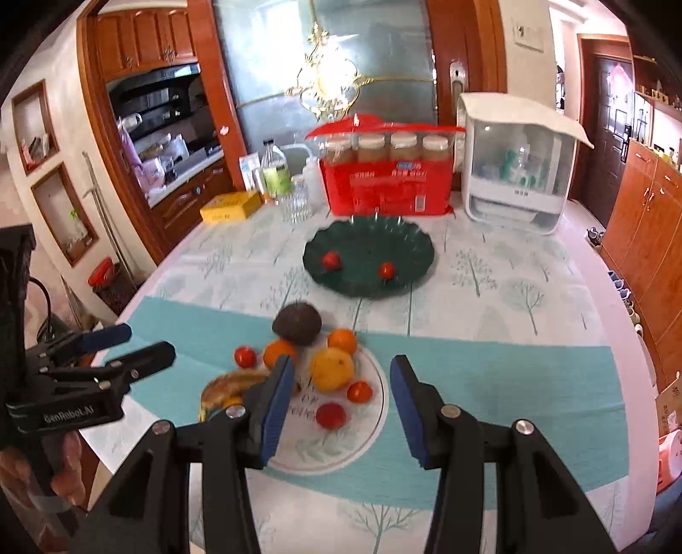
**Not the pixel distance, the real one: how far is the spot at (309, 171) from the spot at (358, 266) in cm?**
Close to 33.0 cm.

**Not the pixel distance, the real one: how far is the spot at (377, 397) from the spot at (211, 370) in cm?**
Close to 25.2 cm.

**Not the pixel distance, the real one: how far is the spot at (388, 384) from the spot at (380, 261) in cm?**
Close to 23.2 cm.

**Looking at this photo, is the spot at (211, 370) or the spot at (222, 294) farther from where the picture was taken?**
The spot at (222, 294) is further.

